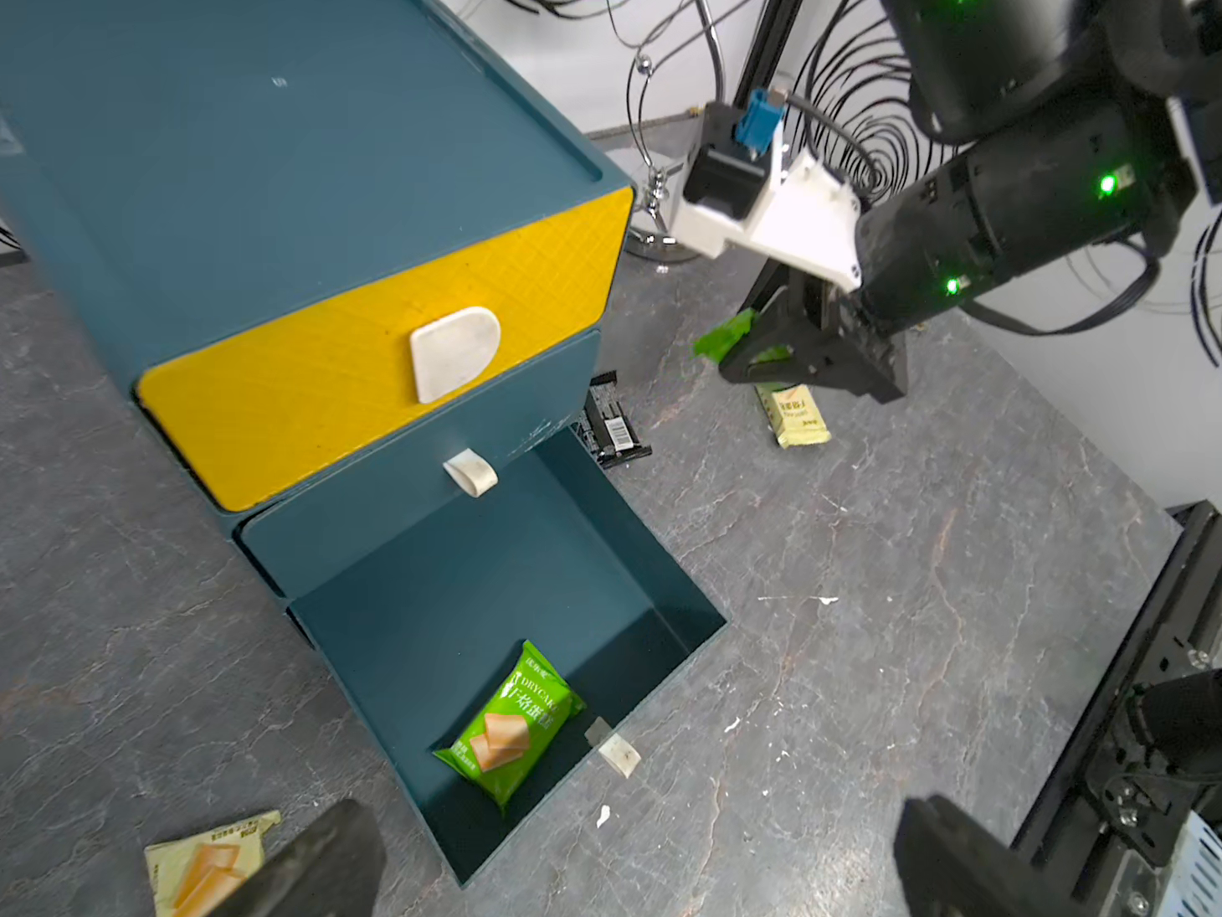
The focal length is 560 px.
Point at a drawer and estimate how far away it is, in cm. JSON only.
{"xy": [310, 533], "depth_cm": 23.3}
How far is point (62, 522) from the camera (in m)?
0.32
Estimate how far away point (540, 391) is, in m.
0.29
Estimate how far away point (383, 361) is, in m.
0.20
